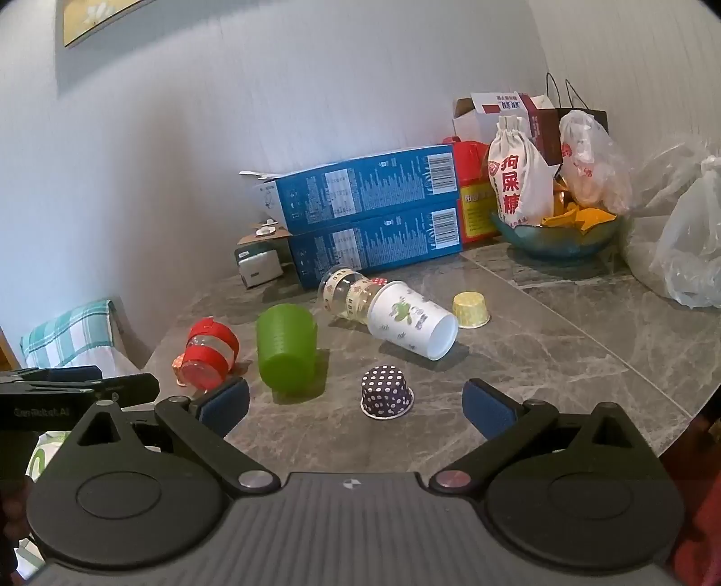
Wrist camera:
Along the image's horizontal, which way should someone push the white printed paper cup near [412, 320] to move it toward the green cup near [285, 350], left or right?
left
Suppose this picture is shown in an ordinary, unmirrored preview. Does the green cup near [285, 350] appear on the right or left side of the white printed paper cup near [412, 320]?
left
